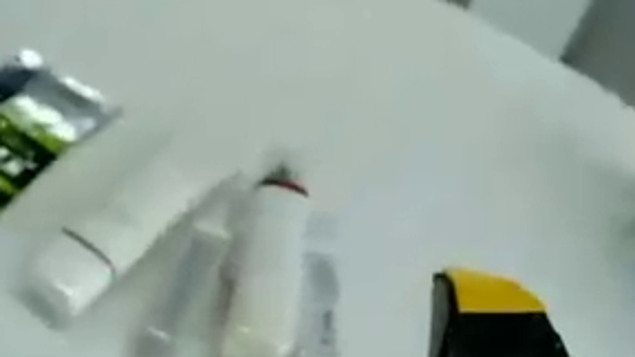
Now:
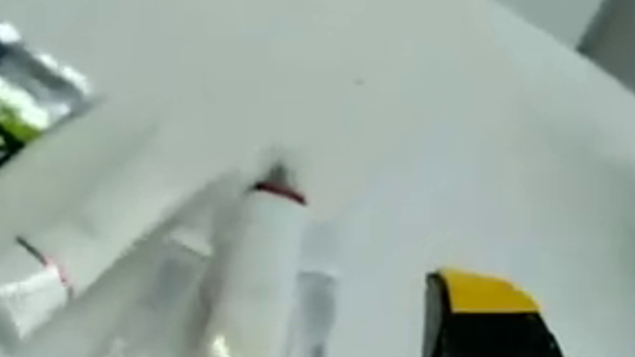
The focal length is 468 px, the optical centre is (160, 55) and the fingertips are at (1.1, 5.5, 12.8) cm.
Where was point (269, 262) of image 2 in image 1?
[279, 245]
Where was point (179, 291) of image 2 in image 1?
[205, 269]
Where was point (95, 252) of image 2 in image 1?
[133, 238]
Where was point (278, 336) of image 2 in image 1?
[292, 305]
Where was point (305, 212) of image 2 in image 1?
[308, 203]
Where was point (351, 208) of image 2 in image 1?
[351, 202]
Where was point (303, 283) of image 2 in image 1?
[310, 260]
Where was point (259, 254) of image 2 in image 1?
[270, 239]
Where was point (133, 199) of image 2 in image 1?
[159, 193]
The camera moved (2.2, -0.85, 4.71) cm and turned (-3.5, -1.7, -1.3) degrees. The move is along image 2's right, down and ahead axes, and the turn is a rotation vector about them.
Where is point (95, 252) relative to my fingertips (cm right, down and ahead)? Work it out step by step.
Match in image 1: (133, 238)
Lens distortion: large, but it mostly cancels out here
Corrected for the turn = (133, 238) rotated by (3.5, 1.7, 1.3) degrees = (144, 205)
Disparity in x = 144 − 95 = 49 px
Pixels from centre = 144 − 160 = -16 px
Depth = (focal length × move right − pixels from centre × move ahead) / disparity = (468 × 2.2 − (-16) × 4.71) / 49 = (1029.6 − (-75.36)) / 49 = 1104.96 / 49 = 22.6 cm
Right of the camera ≈ -3.4 cm
Down from the camera ≈ 10.3 cm
Offset = (right, down, depth) − fingertips = (-3.4, 10.3, 22.6) − (1.1, 5.5, 12.8) = (-4.5, 4.8, 9.8) cm
Between the fingers? no
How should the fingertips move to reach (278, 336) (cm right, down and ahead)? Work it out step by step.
Match in image 1: (292, 305)
Lens distortion: too large to triangulate
Depth ≈ 19.1 cm
Right of the camera ≈ 5.7 cm
Down from the camera ≈ 13.5 cm
Offset = (right, down, depth) − fingertips = (5.7, 13.5, 19.1) − (1.1, 5.5, 12.8) = (4.6, 8.0, 6.3) cm
Between the fingers? no
